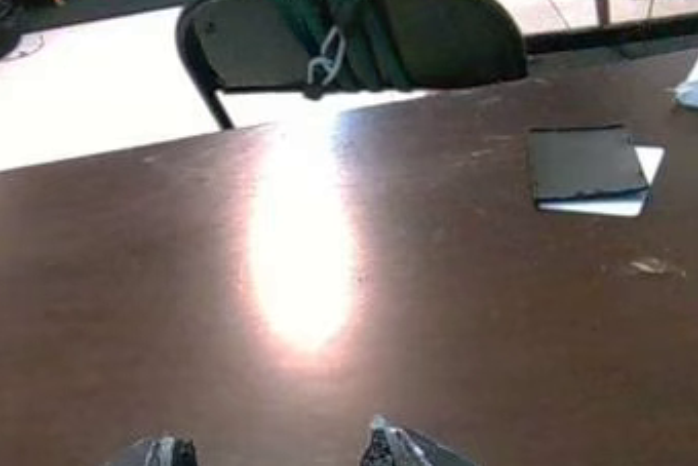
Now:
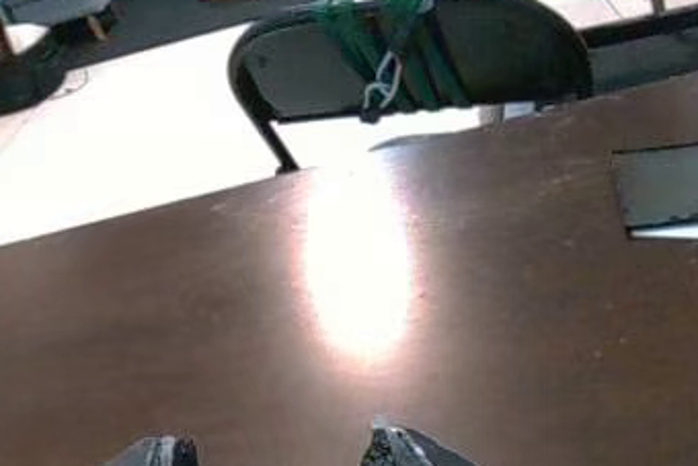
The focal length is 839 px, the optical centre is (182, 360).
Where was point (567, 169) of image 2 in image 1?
[487, 143]
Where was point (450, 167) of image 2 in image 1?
[377, 135]
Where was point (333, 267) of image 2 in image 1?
[254, 222]
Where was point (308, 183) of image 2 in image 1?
[241, 141]
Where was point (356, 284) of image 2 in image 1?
[274, 238]
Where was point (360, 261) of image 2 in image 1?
[280, 218]
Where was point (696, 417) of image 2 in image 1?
[579, 375]
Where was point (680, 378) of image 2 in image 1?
[568, 339]
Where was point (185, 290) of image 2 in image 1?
[107, 236]
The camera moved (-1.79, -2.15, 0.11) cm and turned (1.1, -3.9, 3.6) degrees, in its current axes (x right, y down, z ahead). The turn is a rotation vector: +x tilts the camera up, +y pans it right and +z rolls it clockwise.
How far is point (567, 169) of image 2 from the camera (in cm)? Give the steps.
Same point in image 1: (487, 143)
Lens distortion: small
Corrected for the turn = (487, 143) rotated by (-1.1, 3.9, -3.6) degrees = (537, 134)
Shift in y = 134 - 169 = -35 px
Pixels from centre = 134 - 360 = -226 px
Depth = (focal length * move down - pixels from centre * move ahead) / shift = (839 * (-2.15) - (-226) * 0.11) / (-35) = (-1803.85 - (-24.86)) / (-35) = -1778.99 / (-35) = 50.8 cm
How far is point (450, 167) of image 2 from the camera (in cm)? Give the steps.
Same point in image 1: (377, 135)
Lens distortion: small
Corrected for the turn = (377, 135) rotated by (-1.1, 3.9, -3.6) degrees = (423, 135)
Shift in y = 135 - 167 = -32 px
Pixels from centre = 135 - 360 = -225 px
Depth = (focal length * move down - pixels from centre * move ahead) / shift = (839 * (-2.15) - (-225) * 0.11) / (-32) = (-1803.85 - (-24.75)) / (-32) = -1779.1 / (-32) = 55.6 cm
